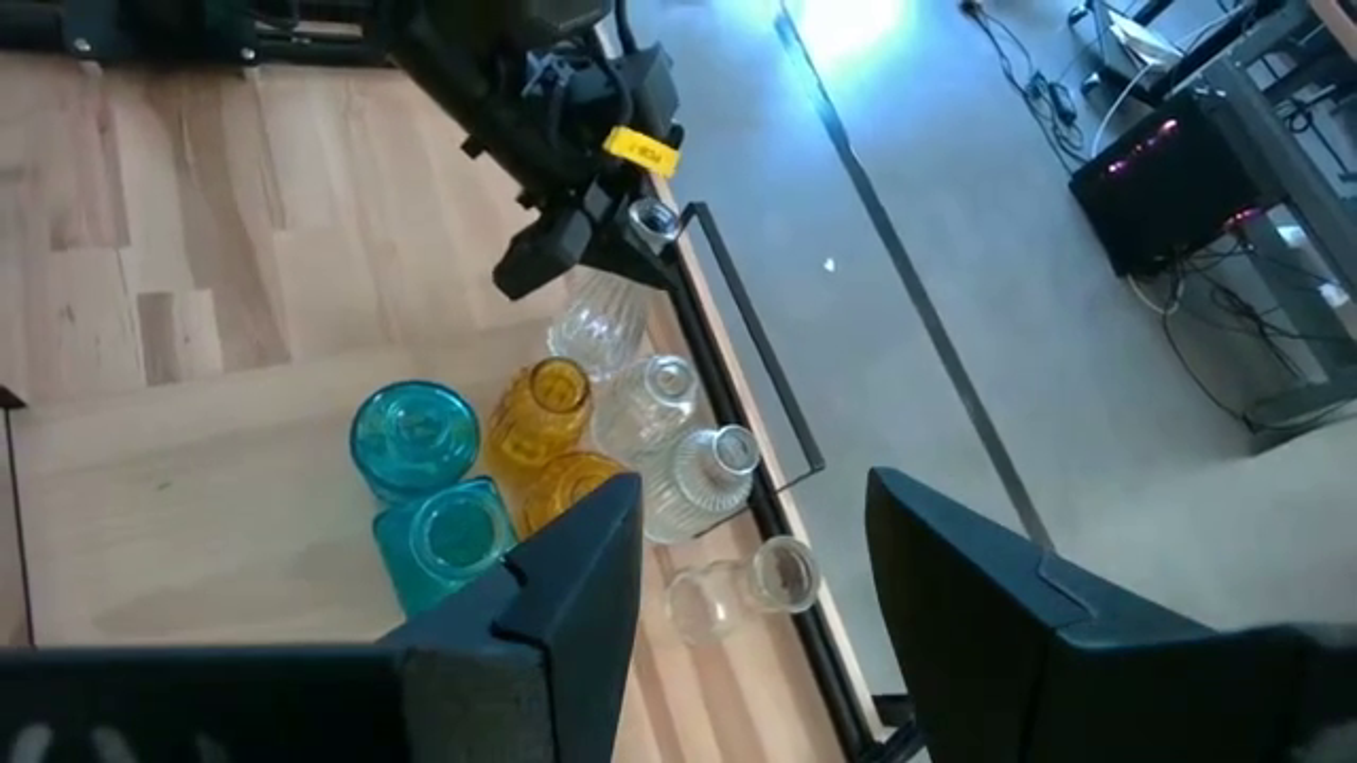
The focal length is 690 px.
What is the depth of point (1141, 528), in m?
2.04
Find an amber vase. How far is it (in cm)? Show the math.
Pixel: (539, 420)
Edges: (500, 401), (574, 447)
Size in pixels = √((574 - 500)² + (447 - 401)²) = 87 px
Real size ≈ 5.3 cm
Distance = focal length × real size / size in pixels = 690 × 5.3 / 87 = 42.0 cm
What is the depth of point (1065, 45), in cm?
313.3
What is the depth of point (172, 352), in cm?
47.2
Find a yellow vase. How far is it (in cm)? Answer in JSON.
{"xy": [577, 473], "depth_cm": 40.1}
